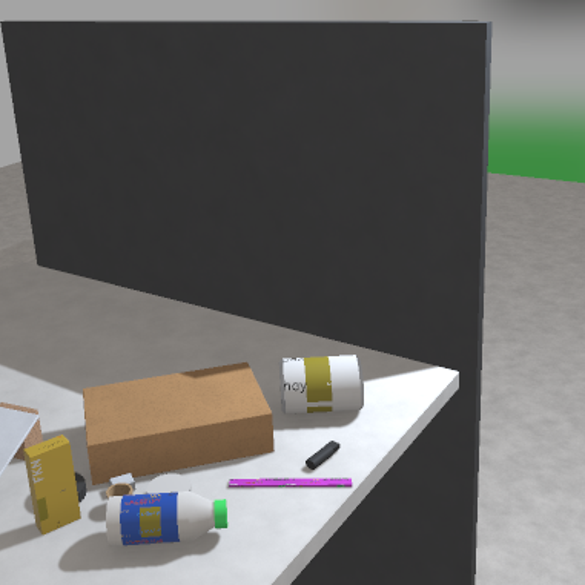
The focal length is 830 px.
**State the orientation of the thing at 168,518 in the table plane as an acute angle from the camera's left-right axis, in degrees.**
4°

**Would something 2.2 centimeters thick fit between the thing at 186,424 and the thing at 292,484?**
yes

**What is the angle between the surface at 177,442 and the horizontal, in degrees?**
90°

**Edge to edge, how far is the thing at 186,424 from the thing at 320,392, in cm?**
2.7 centimeters

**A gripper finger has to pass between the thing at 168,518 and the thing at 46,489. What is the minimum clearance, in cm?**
4.4 centimeters

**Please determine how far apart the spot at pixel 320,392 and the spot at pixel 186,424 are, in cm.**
18.9 centimeters

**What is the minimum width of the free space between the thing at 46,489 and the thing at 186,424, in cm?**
4.7 centimeters

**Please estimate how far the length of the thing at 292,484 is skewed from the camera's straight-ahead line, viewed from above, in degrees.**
88°

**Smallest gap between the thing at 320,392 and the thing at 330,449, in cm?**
6.1 centimeters

